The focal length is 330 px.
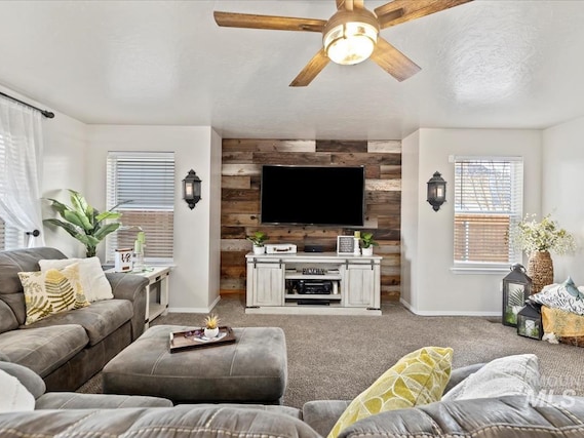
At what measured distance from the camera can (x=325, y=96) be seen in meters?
3.20

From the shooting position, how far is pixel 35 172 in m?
3.26

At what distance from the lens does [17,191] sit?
10.1ft

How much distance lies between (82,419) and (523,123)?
4.95 metres

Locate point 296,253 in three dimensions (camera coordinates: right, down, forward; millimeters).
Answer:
(57, 494, 4642)

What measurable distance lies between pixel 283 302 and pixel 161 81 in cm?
297

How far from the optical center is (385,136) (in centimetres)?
477

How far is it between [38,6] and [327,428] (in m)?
2.60

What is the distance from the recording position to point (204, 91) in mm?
3075

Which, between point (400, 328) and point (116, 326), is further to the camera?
point (400, 328)

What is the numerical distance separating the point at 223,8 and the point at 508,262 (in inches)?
176

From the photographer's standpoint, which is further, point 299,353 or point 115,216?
point 115,216

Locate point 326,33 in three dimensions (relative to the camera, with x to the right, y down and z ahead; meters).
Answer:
(0.16, -0.86, 1.52)

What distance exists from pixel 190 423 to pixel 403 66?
1.97 meters

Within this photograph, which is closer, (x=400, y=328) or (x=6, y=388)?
(x=6, y=388)

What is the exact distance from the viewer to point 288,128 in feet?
14.3

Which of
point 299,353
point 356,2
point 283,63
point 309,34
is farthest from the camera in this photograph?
point 299,353

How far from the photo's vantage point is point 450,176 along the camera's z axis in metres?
4.34

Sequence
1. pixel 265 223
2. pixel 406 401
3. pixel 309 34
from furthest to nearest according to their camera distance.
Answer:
pixel 265 223
pixel 309 34
pixel 406 401

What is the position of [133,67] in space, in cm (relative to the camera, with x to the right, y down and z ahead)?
(-124, -120, 256)

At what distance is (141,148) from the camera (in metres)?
4.31

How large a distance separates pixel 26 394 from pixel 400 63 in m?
2.22

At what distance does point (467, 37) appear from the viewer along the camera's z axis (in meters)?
2.13
